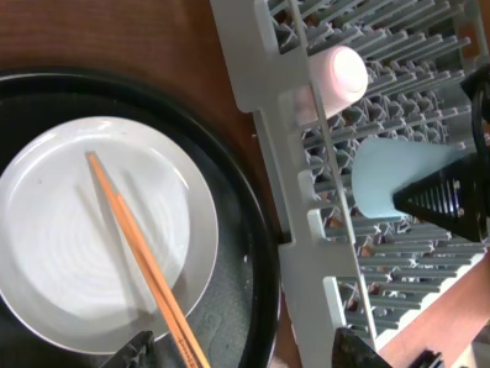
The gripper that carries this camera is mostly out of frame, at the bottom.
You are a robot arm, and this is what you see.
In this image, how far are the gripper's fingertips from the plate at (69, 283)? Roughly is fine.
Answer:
approx. 10 inches
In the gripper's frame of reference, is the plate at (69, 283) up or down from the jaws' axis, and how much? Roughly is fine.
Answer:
down by 5 inches
